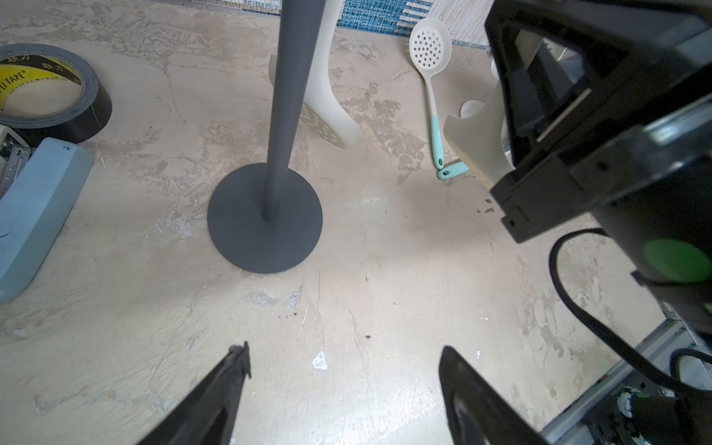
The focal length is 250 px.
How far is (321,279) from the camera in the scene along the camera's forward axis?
1.010 ft

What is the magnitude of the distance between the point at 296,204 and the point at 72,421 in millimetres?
264

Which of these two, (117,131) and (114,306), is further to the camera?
(117,131)

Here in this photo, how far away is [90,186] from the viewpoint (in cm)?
26.1

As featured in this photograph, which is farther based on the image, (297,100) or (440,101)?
(440,101)

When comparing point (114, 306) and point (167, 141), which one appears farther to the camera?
point (167, 141)

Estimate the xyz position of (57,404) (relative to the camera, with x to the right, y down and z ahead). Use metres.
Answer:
(-0.233, 0.144, 0.202)

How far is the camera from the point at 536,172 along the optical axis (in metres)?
0.11

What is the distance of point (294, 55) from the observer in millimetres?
119

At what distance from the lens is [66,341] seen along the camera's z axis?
216mm

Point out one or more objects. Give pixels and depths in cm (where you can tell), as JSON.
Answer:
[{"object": "tape roll", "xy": [94, 110], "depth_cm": 26.6}, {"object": "blue stapler", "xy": [35, 200]}]

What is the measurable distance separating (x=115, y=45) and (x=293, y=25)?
1.236ft

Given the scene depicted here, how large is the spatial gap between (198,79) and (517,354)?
1.925 ft

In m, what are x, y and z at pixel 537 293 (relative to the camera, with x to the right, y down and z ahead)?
(0.328, 0.122, 0.421)

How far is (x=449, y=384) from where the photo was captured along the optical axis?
90mm

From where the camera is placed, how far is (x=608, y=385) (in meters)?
0.39

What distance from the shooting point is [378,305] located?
321 mm

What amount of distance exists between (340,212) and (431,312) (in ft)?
0.59
